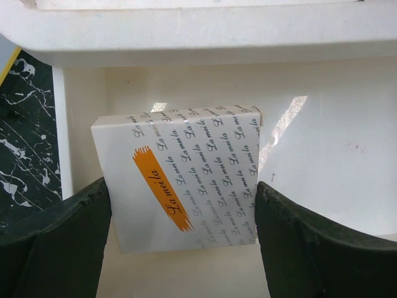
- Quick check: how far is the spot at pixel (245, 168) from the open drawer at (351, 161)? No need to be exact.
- Around 113 millimeters.
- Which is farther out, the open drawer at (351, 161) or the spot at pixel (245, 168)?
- The open drawer at (351, 161).
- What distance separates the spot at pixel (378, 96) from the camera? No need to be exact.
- Around 194 millimeters.
